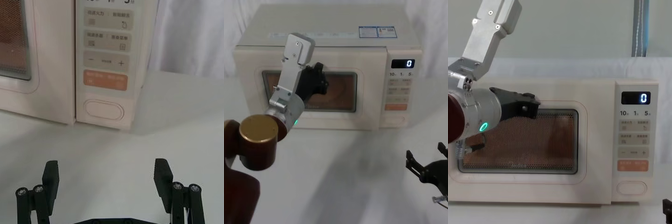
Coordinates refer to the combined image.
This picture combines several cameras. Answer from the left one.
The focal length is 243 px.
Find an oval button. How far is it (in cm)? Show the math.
Location: (103, 110)
Edge pixels: (84, 106), (124, 113)
Apparent size = √((124 − 84)² + (113 − 106)²) = 41 px
Actual size ≈ 5.6 cm
Distance = focal length × actual size / apparent size = 243 × 5.6 / 41 = 33.2 cm
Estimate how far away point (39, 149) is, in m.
0.327
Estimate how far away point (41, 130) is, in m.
0.362
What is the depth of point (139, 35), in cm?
28.3
